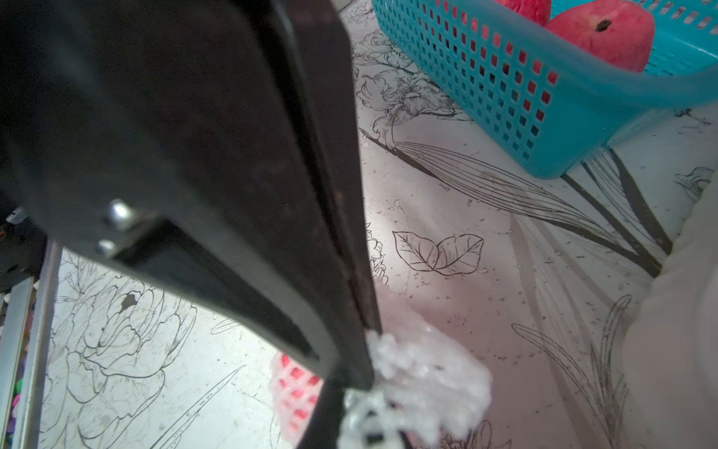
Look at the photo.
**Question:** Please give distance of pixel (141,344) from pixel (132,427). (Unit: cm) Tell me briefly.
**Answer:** That's roughly 5.1 centimetres.

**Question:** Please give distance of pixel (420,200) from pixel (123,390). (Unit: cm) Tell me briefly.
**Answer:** That's roughly 26.2 centimetres.

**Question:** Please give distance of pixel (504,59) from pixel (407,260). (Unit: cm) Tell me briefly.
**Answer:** That's roughly 13.6 centimetres.

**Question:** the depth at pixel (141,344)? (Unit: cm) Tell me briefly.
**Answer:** About 20.0 centimetres from the camera.

